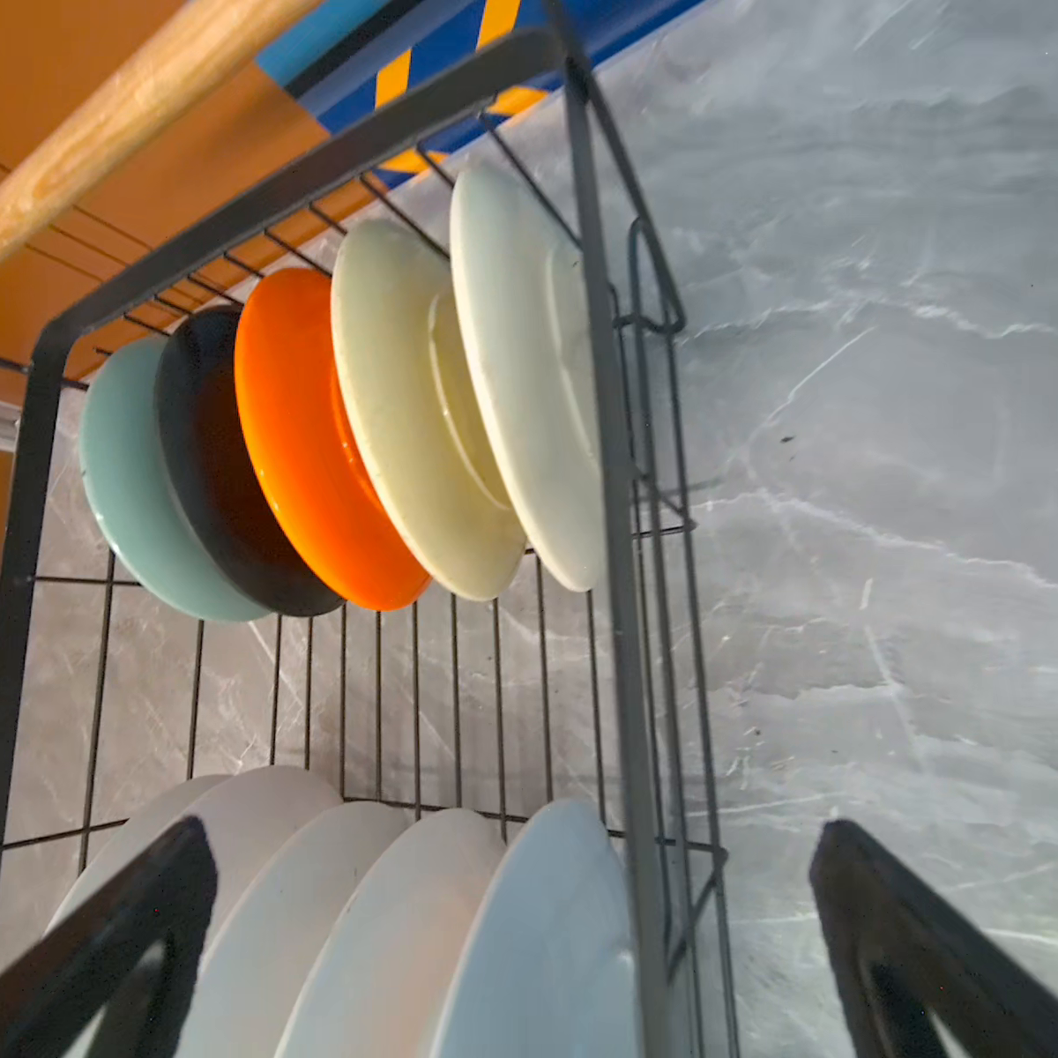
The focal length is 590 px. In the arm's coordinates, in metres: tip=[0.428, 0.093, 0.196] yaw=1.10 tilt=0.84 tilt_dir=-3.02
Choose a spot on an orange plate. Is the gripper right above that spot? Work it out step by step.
Orange plate: pixel (303, 453)
Where the gripper would land: (749, 717)
Offset right in the picture ≈ -0.114 m
Offset up in the picture ≈ 0.091 m
Picture right, in the arm's axes = (cos(yaw), sin(yaw)) = (cos(1.10), sin(1.10)) = (0.454, 0.891)
Picture up, in the arm's axes = (-sin(yaw), cos(yaw)) = (-0.891, 0.454)
Move = offset right × picture right + offset up × picture up = -0.114 × (0.454, 0.891) + 0.091 × (-0.891, 0.454) = (-0.133, -0.060) m
New position = tip + move = (0.428, 0.093) + (-0.133, -0.060) = (0.295, 0.033) m
Length of the move = √((-0.133)² + (-0.060)²) = 0.146 m
Lined up (within 0.02 m)? 0.146 ≥ 0.02, so no
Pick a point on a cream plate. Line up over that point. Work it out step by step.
Cream plate: pixel (520, 299)
Where the gripper would land: (749, 717)
Offset right in the picture ≈ -0.029 m
Offset up in the picture ≈ 0.123 m
Picture right, in the arm's axes = (cos(yaw), sin(yaw)) = (cos(1.10), sin(1.10)) = (0.454, 0.891)
Picture up, in the arm's axes = (-sin(yaw), cos(yaw)) = (-0.891, 0.454)
Move = offset right × picture right + offset up × picture up = -0.029 × (0.454, 0.891) + 0.123 × (-0.891, 0.454) = (-0.123, 0.030) m
New position = tip + move = (0.428, 0.093) + (-0.123, 0.030) = (0.305, 0.123) m
Length of the move = √((-0.123)² + 0.030²) = 0.127 m
Lined up before the move (within 0.02 m)? 0.127 ≥ 0.02, so no
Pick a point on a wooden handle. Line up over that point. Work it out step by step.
Wooden handle: pixel (33, 204)
Where the gripper would land: (749, 717)
Offset right in the picture ≈ -0.209 m
Offset up in the picture ≈ 0.185 m
Picture right, in the arm's axes = (cos(yaw), sin(yaw)) = (cos(1.10), sin(1.10)) = (0.454, 0.891)
Picture up, in the arm's axes = (-sin(yaw), cos(yaw)) = (-0.891, 0.454)
Move = offset right × picture right + offset up × picture up = -0.209 × (0.454, 0.891) + 0.185 × (-0.891, 0.454) = (-0.260, -0.102) m
New position = tip + move = (0.428, 0.093) + (-0.260, -0.102) = (0.168, -0.009) m
Length of the move = √((-0.260)² + (-0.102)²) = 0.279 m
Lined up before the move (within 0.02 m)? 0.279 ≥ 0.02, so no
